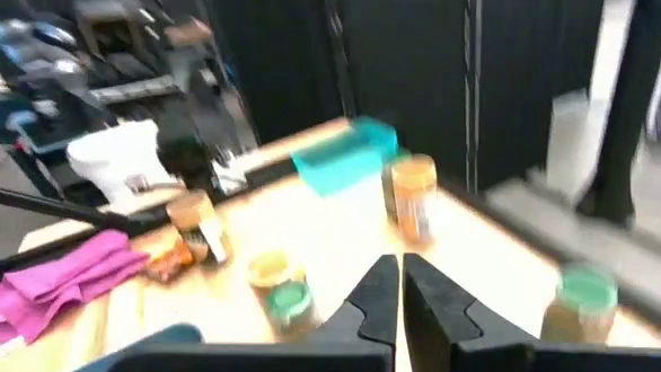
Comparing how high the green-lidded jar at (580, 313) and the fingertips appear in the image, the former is lower.
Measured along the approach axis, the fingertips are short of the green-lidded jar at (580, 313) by 14 centimeters.
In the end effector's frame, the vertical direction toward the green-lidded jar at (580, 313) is down.
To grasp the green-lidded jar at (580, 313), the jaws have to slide right.
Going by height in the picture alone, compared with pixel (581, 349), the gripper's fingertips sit higher.
